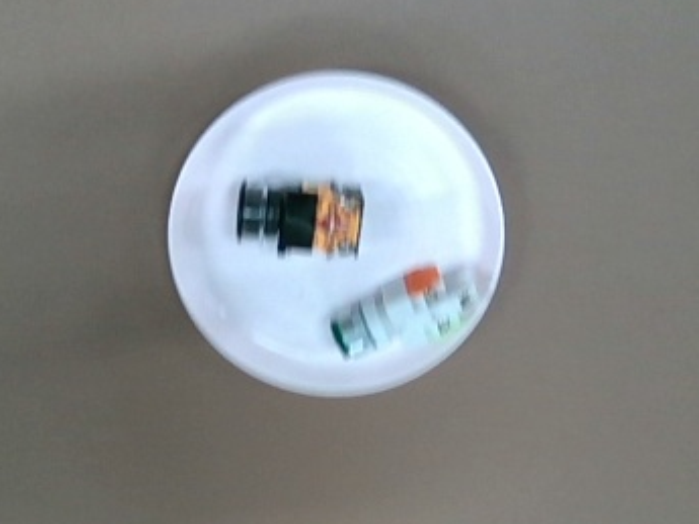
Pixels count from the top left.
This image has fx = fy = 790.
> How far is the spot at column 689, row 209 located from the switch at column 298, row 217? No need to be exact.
22cm
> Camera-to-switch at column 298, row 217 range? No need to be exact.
43cm
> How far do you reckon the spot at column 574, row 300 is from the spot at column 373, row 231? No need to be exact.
13cm
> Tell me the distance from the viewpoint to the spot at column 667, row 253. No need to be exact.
46cm
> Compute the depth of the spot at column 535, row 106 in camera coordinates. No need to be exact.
43cm
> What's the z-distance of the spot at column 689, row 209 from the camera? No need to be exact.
45cm
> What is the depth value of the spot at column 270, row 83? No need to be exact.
42cm
